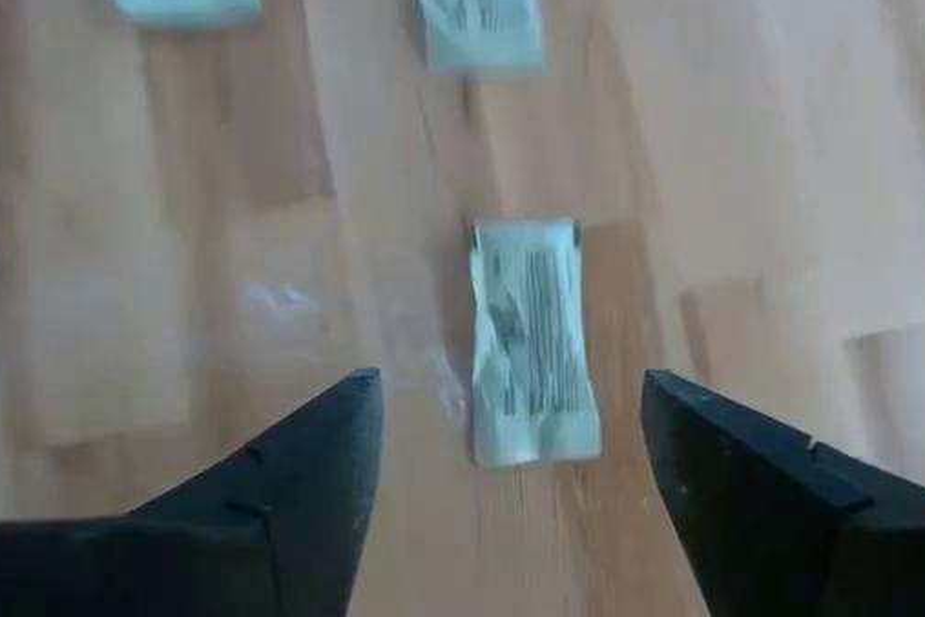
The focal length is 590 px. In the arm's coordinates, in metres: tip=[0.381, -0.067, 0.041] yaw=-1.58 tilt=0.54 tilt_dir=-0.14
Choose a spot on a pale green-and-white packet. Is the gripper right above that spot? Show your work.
Pale green-and-white packet: at (537, 418)
Going straight down, the gripper lands at: (490, 392)
Error right in the picture ≈ 0.012 m
Error up in the picture ≈ -0.007 m
Picture right, in the arm's axes = (cos(yaw), sin(yaw)) = (cos(-1.58), sin(-1.58)) = (-0.009, -1.000)
Picture up, in the arm's axes = (-sin(yaw), cos(yaw)) = (1.000, -0.009)
Move = error right × picture right + error up × picture up = 0.012 × (-0.009, -1.000) + (-0.007) × (1.000, -0.009) = (-0.007, -0.012) m
Target = tip + move = (0.381, -0.067) + (-0.007, -0.012) = (0.374, -0.079) m
Distance to move = √((-0.007)² + (-0.012)²) = 0.014 m
Lined up (within 0.02 m)? 0.014 < 0.02, so yes
